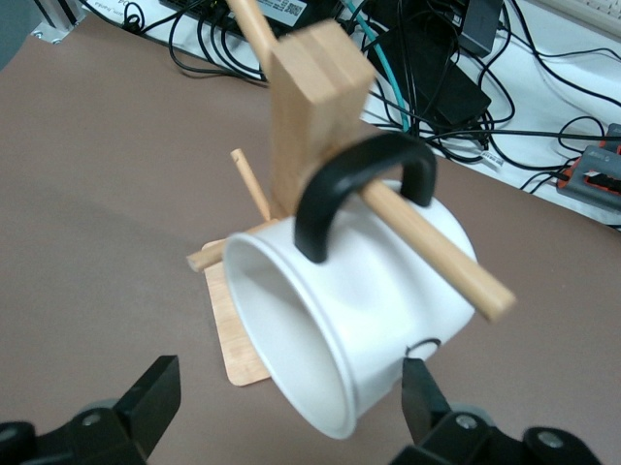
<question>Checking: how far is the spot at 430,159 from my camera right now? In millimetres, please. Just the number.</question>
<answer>138</answer>
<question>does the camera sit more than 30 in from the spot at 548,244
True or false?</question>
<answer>false</answer>
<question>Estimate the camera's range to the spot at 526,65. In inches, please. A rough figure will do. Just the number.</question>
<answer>24</answer>
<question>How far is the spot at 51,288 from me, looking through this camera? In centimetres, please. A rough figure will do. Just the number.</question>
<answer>40</answer>
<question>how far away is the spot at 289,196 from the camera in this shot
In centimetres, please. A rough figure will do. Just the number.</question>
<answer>18</answer>
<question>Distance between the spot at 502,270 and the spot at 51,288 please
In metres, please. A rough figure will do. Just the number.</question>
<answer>0.53</answer>
